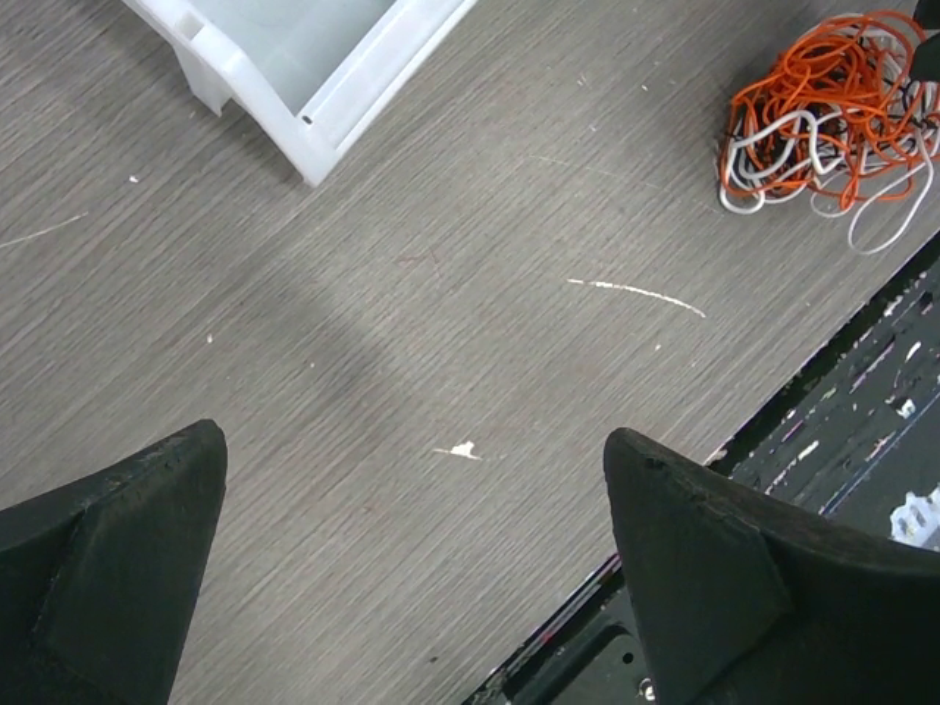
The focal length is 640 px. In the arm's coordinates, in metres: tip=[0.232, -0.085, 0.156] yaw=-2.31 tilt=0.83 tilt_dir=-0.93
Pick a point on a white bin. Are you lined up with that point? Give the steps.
White bin: at (312, 59)
Spot straight below the gripper: (353, 376)
Offset right in the image ≈ -0.018 m
Offset up in the image ≈ 0.137 m
Image right, in the arm's axes = (cos(yaw), sin(yaw)) = (cos(-2.31), sin(-2.31)) = (-0.674, -0.739)
Image up, in the arm's axes = (-sin(yaw), cos(yaw)) = (0.739, -0.674)
Move = offset right × image right + offset up × image up = -0.018 × (-0.674, -0.739) + 0.137 × (0.739, -0.674) = (0.113, -0.079) m
New position = tip + move = (0.232, -0.085) + (0.113, -0.079) = (0.345, -0.164) m
Distance to move = √(0.113² + (-0.079)²) = 0.138 m
Lined up (within 0.02 m)? 0.138 ≥ 0.02, so no
